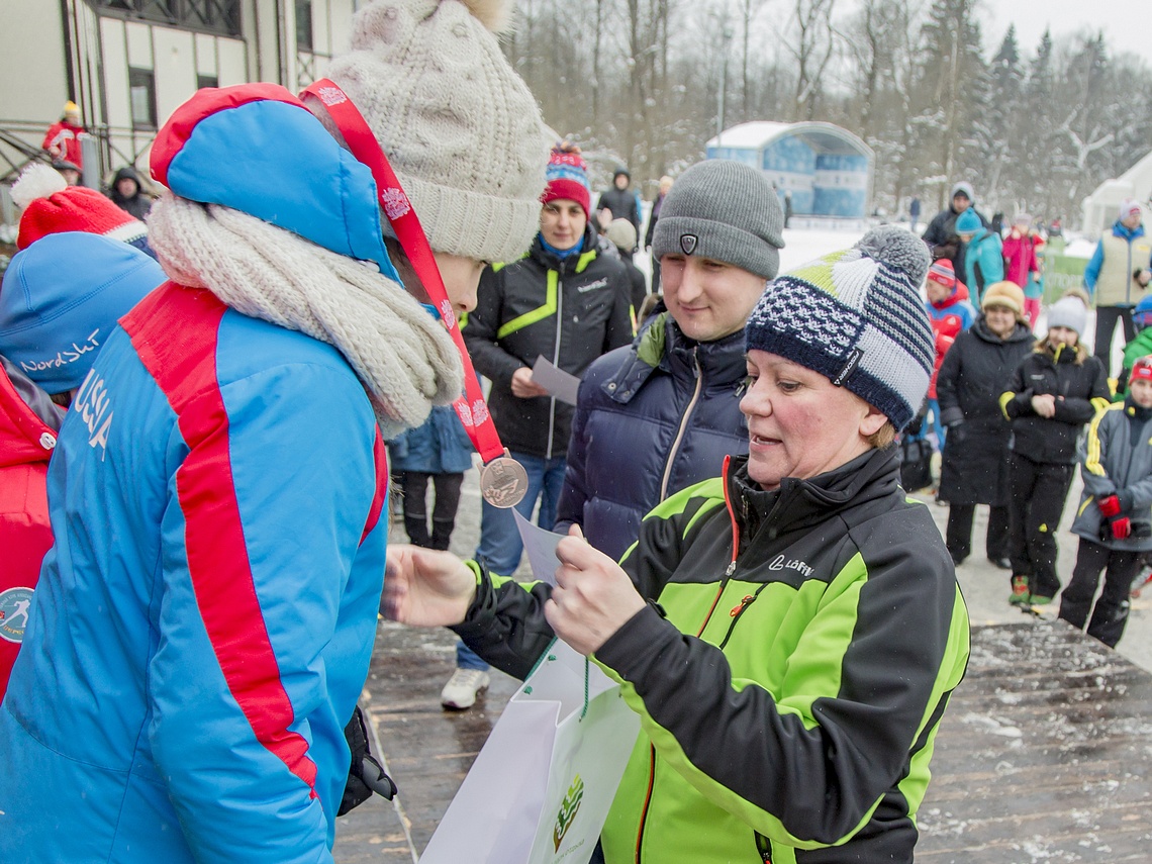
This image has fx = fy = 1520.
<question>The cream knit scarf is it farther from camera than the blue and white striped knit hat at (855, 320)?</question>
<answer>no</answer>
<question>closer to camera: the white paper card in hand at (540, 549) or the spot at (177, 384)? Answer in a sentence.</question>
<answer>The spot at (177, 384) is nearer the lens.</answer>
<question>the depth at the red lanyard ribbon? No need to be exact. Answer in a sentence.</question>
<answer>The red lanyard ribbon sits about 1.7 meters away.</answer>
<question>Does the black glove at (362, 768) fall at a range of less than 0.95 meters from the camera?</question>
<answer>no</answer>
<question>Quick one: depth of the spot at (53, 669)? No need to be exact. Tell me briefly.</question>
<answer>Roughly 1.5 meters from the viewpoint.</answer>
